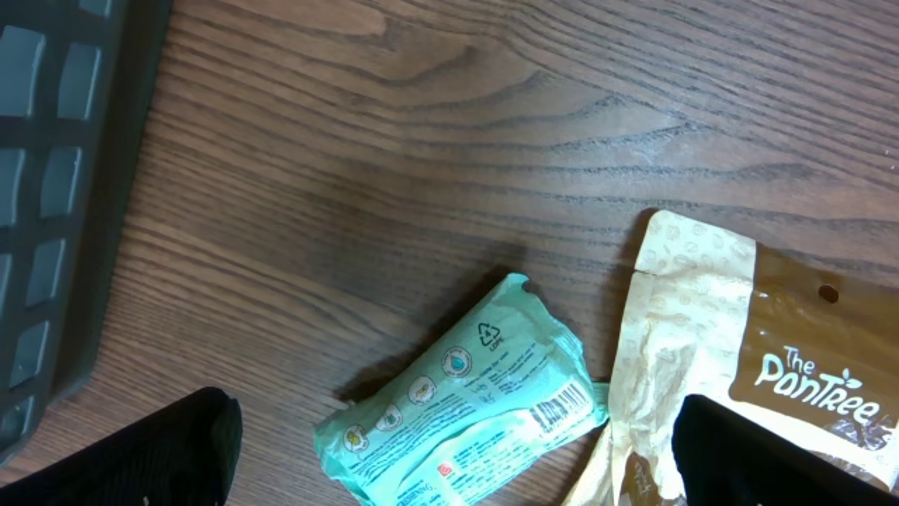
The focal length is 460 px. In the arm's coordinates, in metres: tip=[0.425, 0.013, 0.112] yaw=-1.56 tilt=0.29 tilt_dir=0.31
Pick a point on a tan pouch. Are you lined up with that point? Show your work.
Tan pouch: pixel (717, 323)
Spot straight below the gripper: (472, 281)
Error right in the image: about 0.096 m
Error up in the image: about -0.006 m
Image right, in the arm's axes = (cos(yaw), sin(yaw)) = (cos(-1.56), sin(-1.56)) = (0.011, -1.000)
Image up, in the arm's axes = (-sin(yaw), cos(yaw)) = (1.000, 0.011)
Move = error right * image right + error up * image up = 0.096 * (0.011, -1.000) + (-0.006) * (1.000, 0.011) = (-0.005, -0.096) m
Target = tip + move = (0.425, 0.013) + (-0.005, -0.096) = (0.420, -0.083) m
Distance to move = sqrt((-0.005)^2 + (-0.096)^2) = 0.096 m
Lined up (within 0.02 m)? 0.096 >= 0.02, so no
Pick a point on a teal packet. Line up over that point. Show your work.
Teal packet: pixel (462, 408)
Spot straight below the gripper: (472, 281)
Error right in the image: about -0.002 m
Error up in the image: about -0.050 m
Image right, in the arm's axes = (cos(yaw), sin(yaw)) = (cos(-1.56), sin(-1.56)) = (0.011, -1.000)
Image up, in the arm's axes = (-sin(yaw), cos(yaw)) = (1.000, 0.011)
Move = error right * image right + error up * image up = -0.002 * (0.011, -1.000) + (-0.050) * (1.000, 0.011) = (-0.050, 0.001) m
Target = tip + move = (0.425, 0.013) + (-0.050, 0.001) = (0.375, 0.014) m
Distance to move = sqrt((-0.050)^2 + 0.001^2) = 0.050 m
Lined up before moving (within 0.02 m)? 0.050 >= 0.02, so no
